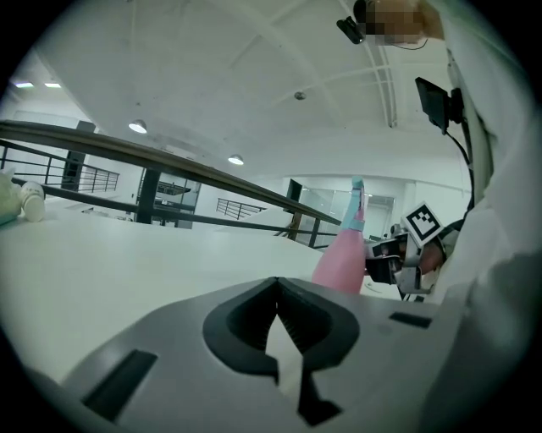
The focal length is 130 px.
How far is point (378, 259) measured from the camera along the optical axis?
157 millimetres

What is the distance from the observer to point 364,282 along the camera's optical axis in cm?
33.2

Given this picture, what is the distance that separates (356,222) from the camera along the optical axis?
15.5 centimetres

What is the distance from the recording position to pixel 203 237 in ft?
1.439

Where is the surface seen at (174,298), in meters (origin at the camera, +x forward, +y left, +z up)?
(0.148, 0.153, -0.128)

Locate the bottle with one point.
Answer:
(343, 258)

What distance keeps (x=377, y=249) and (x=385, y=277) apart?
0.157 ft

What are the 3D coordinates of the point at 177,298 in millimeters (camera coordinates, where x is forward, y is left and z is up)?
(151, 149, -129)

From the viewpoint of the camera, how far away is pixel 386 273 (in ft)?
0.481

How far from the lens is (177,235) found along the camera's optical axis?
0.373 m

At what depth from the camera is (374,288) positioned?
0.292 metres

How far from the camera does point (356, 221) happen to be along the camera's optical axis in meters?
0.155
